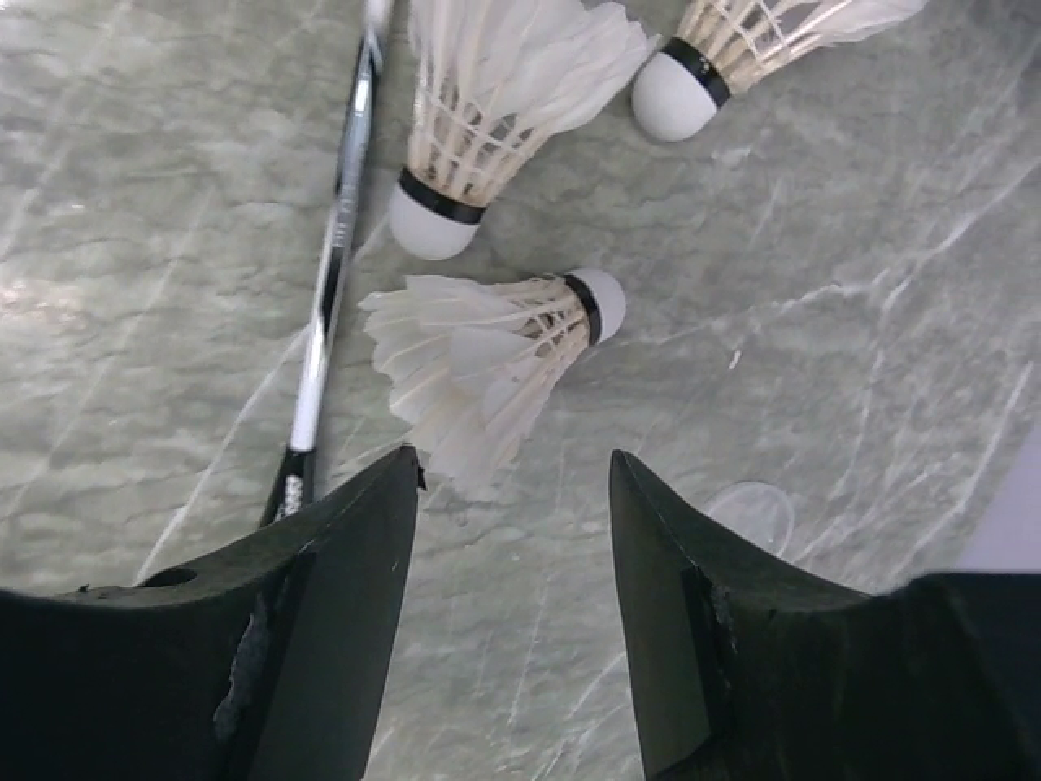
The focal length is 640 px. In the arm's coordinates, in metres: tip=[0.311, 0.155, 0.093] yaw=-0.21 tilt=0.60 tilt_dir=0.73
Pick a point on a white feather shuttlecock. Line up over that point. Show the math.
White feather shuttlecock: at (472, 353)
Where the gripper would land: (463, 400)
Error right in the picture ≈ 0.002 m
Error up in the picture ≈ 0.015 m
Picture right, in the arm's axes = (cos(yaw), sin(yaw)) = (cos(-0.21), sin(-0.21)) = (0.978, -0.208)
Picture up, in the arm's axes = (-sin(yaw), cos(yaw)) = (0.208, 0.978)
Move = error right · picture right + error up · picture up = 0.002 · (0.978, -0.208) + 0.015 · (0.208, 0.978) = (0.005, 0.014) m
Goal = tip + move = (0.311, 0.155) + (0.005, 0.014) = (0.316, 0.169) m
Distance to move = √(0.005² + 0.014²) = 0.015 m
Lined up before the move (within 0.02 m)? 0.015 < 0.02, so yes
